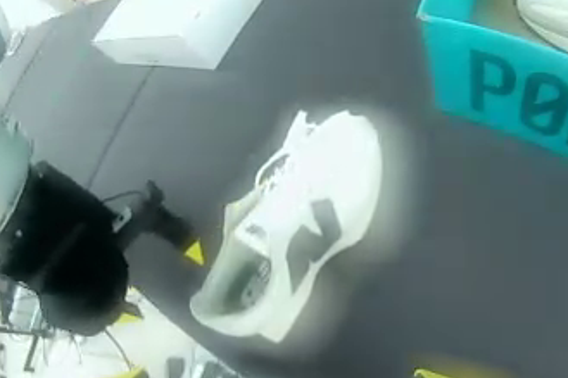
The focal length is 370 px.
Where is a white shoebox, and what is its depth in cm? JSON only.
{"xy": [187, 7], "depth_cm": 53.6}
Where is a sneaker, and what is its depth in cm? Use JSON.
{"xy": [309, 204], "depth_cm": 36.6}
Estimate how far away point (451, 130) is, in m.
0.390
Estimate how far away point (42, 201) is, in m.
0.193
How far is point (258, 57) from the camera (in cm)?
55.3
